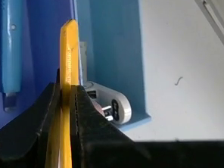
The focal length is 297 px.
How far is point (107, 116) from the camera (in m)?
0.248
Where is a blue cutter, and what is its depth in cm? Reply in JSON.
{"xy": [9, 23], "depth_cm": 25.2}
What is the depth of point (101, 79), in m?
0.312
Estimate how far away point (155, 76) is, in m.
0.390
